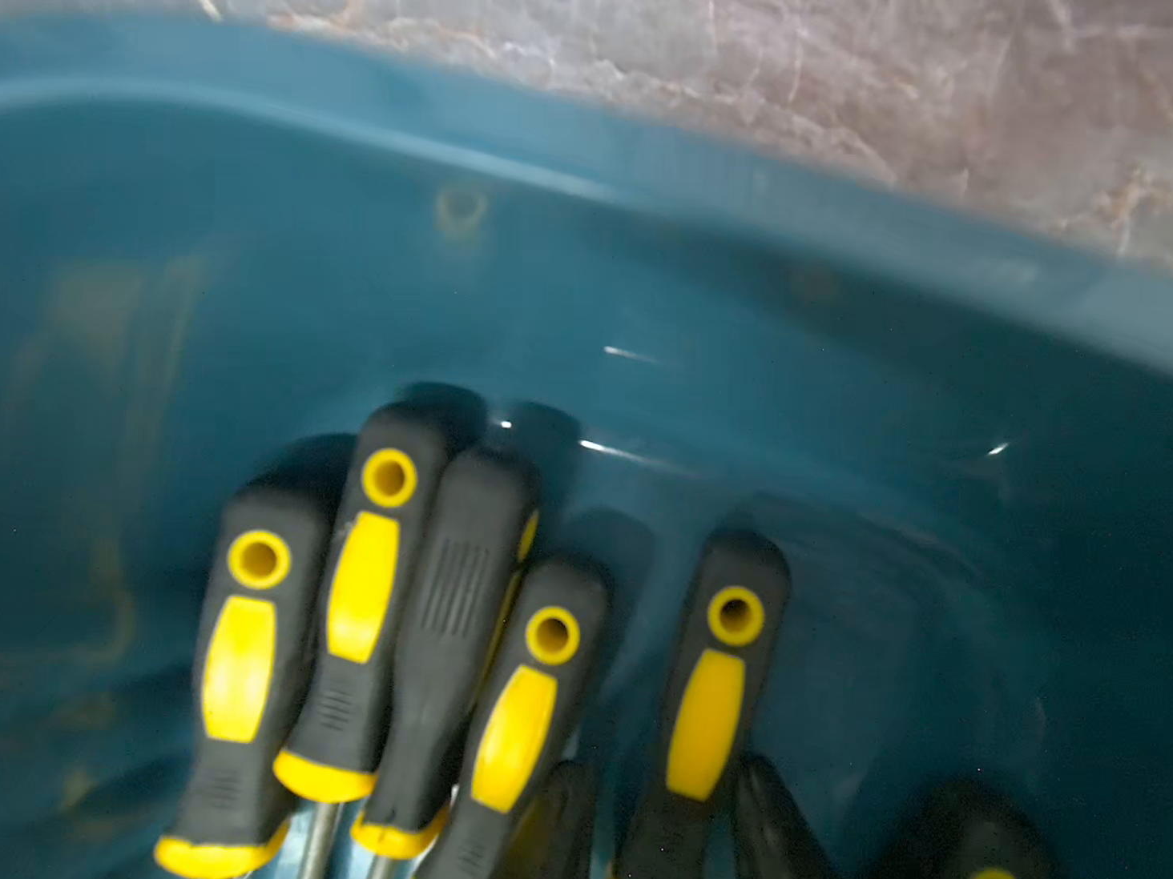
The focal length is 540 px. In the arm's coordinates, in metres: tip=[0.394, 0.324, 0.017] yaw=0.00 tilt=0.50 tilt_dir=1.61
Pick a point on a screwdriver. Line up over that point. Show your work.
Screwdriver: pixel (224, 835)
Where the gripper would land: (664, 784)
Offset right in the image ~ -0.070 m
Offset up in the image ~ -0.004 m
Image right, in the arm's axes = (cos(yaw), sin(yaw)) = (cos(0.00), sin(0.00)) = (1.000, 0.000)
Image up, in the arm's axes = (-sin(yaw), cos(yaw)) = (0.000, 1.000)
Move = offset right * image right + offset up * image up = -0.070 * (1.000, 0.000) + (-0.004) * (0.000, 1.000) = (-0.070, -0.004) m
Target = tip + move = (0.394, 0.324) + (-0.070, -0.004) = (0.324, 0.320) m
Distance to move = sqrt((-0.070)**2 + (-0.004)**2) = 0.070 m
Lined up before moving (within 0.02 m)? 0.070 >= 0.02, so no
